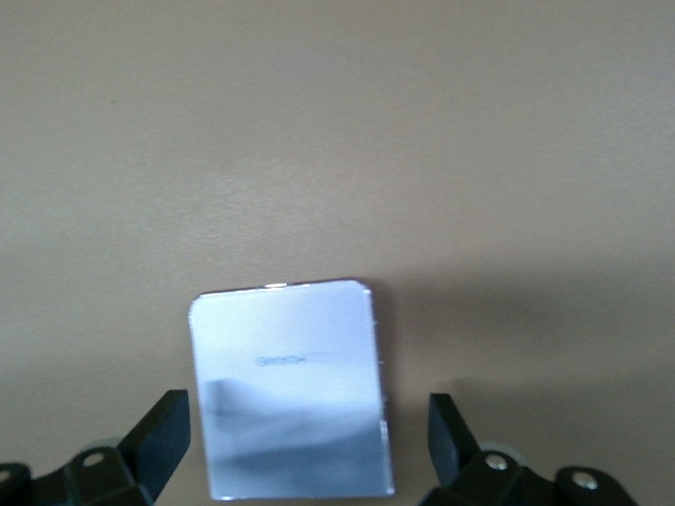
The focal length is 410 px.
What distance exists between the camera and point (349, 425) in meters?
0.157

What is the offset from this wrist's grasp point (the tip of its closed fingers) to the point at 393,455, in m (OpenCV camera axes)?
(0.034, 0.026, 0.009)

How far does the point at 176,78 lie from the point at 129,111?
2.7 centimetres

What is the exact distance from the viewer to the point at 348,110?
0.176 meters

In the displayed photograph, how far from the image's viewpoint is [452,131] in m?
0.171

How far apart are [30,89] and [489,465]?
243mm

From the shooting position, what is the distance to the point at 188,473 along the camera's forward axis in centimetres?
18.1

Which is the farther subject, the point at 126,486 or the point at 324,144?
the point at 324,144

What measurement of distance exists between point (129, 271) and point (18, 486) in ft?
0.336

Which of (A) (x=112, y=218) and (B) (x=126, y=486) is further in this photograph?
(A) (x=112, y=218)

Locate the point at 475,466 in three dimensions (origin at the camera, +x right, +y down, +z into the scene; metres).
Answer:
(0.034, 0.054, 0.103)

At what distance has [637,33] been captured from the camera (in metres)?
0.164

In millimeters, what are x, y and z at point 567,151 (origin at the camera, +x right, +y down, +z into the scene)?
(94, -43, 167)

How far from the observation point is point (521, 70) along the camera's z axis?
16.9 centimetres

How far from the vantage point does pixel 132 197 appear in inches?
7.29

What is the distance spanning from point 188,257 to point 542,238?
0.152 m

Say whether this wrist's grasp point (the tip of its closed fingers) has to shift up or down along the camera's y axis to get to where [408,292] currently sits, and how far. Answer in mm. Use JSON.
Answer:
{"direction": "up", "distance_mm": 44}

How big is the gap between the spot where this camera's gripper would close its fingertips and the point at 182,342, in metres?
0.066

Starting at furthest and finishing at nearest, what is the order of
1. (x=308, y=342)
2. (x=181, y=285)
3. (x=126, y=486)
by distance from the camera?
1. (x=181, y=285)
2. (x=308, y=342)
3. (x=126, y=486)

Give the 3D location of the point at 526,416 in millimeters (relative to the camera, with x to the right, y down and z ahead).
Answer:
(77, 67, 168)

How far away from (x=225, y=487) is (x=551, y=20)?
9.17 inches

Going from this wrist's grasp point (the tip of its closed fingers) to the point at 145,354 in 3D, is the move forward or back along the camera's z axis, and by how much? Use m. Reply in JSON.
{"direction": "forward", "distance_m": 0.020}

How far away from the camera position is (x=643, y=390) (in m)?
0.163

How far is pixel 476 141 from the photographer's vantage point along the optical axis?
170 mm

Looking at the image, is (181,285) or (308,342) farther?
(181,285)

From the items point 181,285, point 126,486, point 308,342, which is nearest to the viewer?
point 126,486

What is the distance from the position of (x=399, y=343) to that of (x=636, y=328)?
9.6cm
